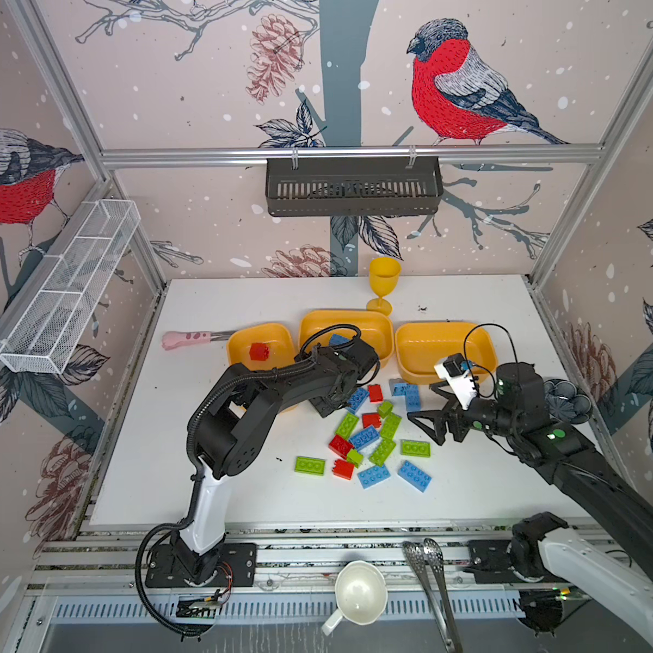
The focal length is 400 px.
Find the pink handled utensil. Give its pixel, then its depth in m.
(171, 339), 1.069 m
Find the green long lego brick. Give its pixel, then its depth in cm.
(379, 455), 87.2 cm
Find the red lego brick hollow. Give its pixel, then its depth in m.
(342, 447), 0.884 m
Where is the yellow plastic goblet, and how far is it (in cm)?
(383, 272), 107.0 cm
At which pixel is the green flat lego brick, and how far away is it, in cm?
(317, 467), 86.3 cm
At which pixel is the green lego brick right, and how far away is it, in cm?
(416, 448), 89.0 cm
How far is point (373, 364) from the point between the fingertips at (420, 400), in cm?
11.8
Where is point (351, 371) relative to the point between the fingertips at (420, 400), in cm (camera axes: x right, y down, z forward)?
-14.0, -6.7, -5.9
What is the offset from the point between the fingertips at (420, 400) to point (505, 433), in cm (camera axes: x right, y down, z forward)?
11.1, 2.7, -12.9
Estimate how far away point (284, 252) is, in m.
1.226
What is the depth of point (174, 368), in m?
1.059
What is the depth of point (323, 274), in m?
1.284
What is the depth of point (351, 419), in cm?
93.9
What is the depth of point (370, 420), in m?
0.937
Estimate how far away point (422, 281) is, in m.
1.242
